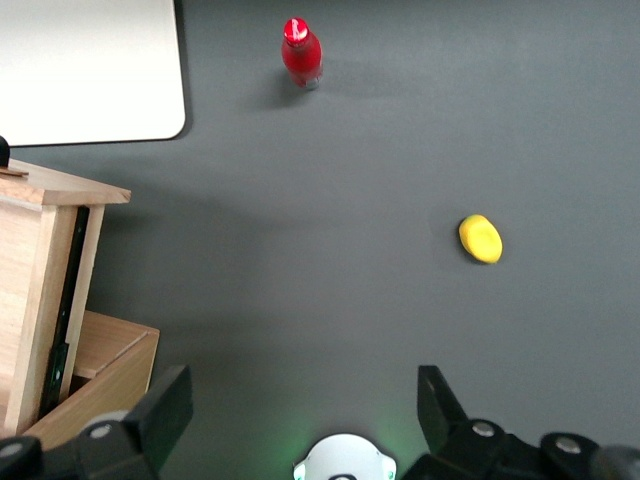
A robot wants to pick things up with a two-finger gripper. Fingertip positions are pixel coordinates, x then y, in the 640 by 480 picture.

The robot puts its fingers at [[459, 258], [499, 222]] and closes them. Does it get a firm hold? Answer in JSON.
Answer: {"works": true}

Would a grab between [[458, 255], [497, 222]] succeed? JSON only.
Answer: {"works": true}

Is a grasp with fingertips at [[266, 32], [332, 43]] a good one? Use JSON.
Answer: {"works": true}

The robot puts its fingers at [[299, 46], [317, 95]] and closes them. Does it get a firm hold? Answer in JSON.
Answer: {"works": false, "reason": "finger_hits_object"}

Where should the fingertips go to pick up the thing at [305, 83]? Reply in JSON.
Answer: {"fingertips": [[269, 39], [329, 46]]}

